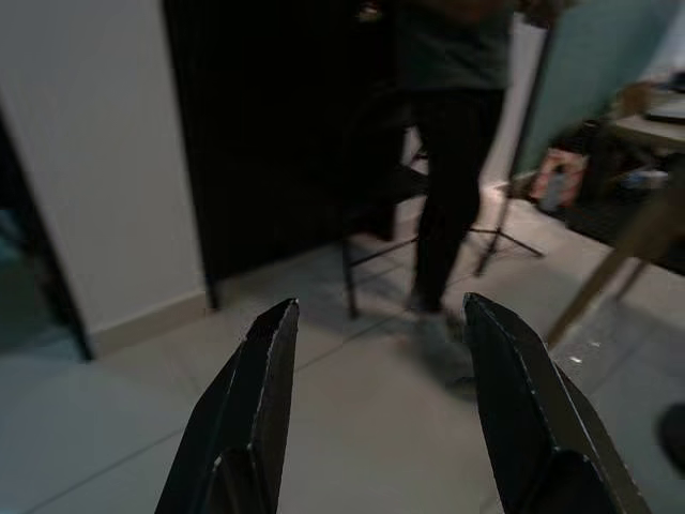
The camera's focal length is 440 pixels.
[INFO] the spot at pixel column 447, row 308/the spot at pixel column 541, row 411 closer to camera: the spot at pixel column 541, row 411
[INFO] the spot at pixel column 424, row 124 depth value: 39.9 in
[INFO] spatial distance the spot at pixel column 473, row 63 to the spot at pixel column 447, row 308: 26.0 in
[INFO] the spot at pixel column 473, row 63 depth: 37.3 in
[INFO] the spot at pixel column 445, row 70 observed depth: 37.4 in
[INFO] sensor-to-spot at pixel column 500, row 57 distance: 38.4 in
[INFO] the spot at pixel column 204, row 429 distance to camera: 2.9 in
